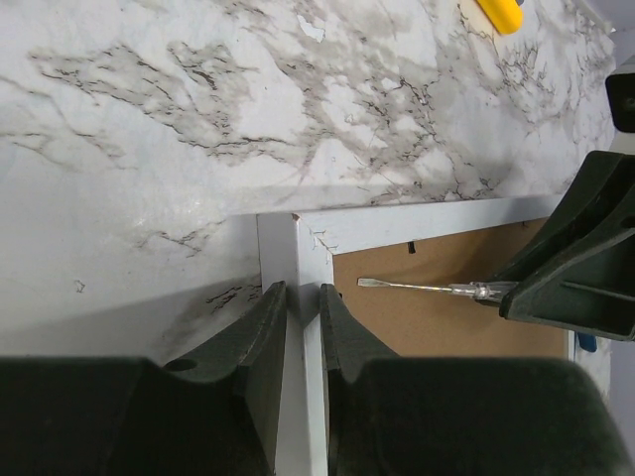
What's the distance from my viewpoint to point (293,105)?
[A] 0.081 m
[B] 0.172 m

[B] 0.172 m

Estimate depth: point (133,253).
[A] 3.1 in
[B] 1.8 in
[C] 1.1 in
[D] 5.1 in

[D] 5.1 in

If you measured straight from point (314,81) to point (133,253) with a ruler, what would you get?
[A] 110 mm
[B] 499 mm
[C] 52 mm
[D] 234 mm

[A] 110 mm

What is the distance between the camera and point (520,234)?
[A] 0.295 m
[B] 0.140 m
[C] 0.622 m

[A] 0.295 m

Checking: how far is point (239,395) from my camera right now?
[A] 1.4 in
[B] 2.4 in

[B] 2.4 in

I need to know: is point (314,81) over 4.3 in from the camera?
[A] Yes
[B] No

[A] Yes

